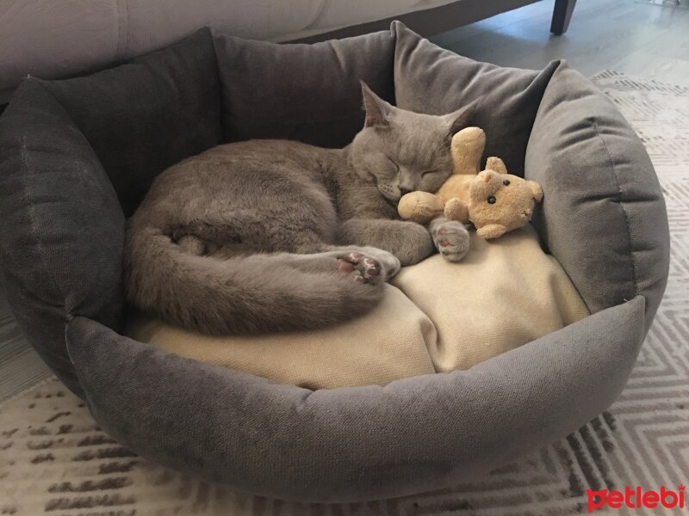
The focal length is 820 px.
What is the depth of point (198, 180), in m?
0.771
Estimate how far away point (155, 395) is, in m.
0.606
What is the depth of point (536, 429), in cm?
61.1
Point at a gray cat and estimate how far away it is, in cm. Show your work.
Position in the image: (290, 225)
Endpoints: (127, 282), (450, 171)
Size in pixels = √((450 - 127)² + (282 - 171)²) = 342 px
Physical size ≈ 31.6 cm
Depth = focal length · physical size / size in pixels = 820 · 31.6 / 342 = 75.8 cm
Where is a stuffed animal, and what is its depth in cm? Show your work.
Position in the image: (475, 193)
Endpoints: (403, 196), (543, 194)
Size in pixels = √((543 - 403)² + (196 - 194)²) = 140 px
Physical size ≈ 13.5 cm
Depth = focal length · physical size / size in pixels = 820 · 13.5 / 140 = 79.1 cm
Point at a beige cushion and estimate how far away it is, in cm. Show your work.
Position in the image: (406, 322)
Endpoints: (131, 336), (572, 288)
Size in pixels = √((572 - 131)² + (336 - 288)²) = 444 px
Physical size ≈ 38.1 cm
Depth = focal length · physical size / size in pixels = 820 · 38.1 / 444 = 70.4 cm
